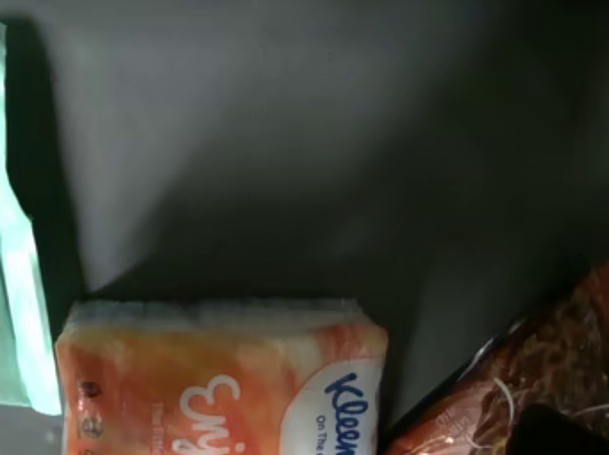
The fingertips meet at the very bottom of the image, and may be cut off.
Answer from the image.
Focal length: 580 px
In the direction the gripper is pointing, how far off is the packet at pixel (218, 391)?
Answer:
about 0.025 meters
